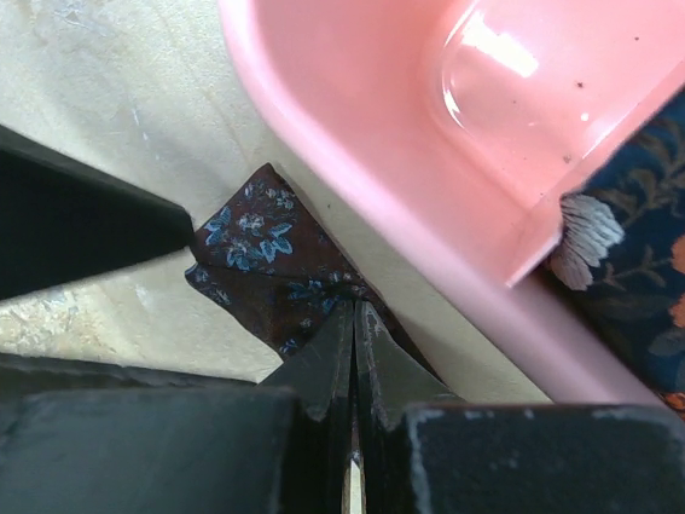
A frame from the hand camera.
point (414,214) camera depth (centimeters): 6
range point (586,367) to point (408,92) (centimeters): 9
point (364,12) to point (540,237) dist (centimeters): 6
range point (643,81) to point (414,214) (centimeters): 9
distance from camera to point (643,81) (centimeters): 12
camera-to-point (364,12) distance (centimeters): 9
viewer distance to point (578,224) (centimeters): 6
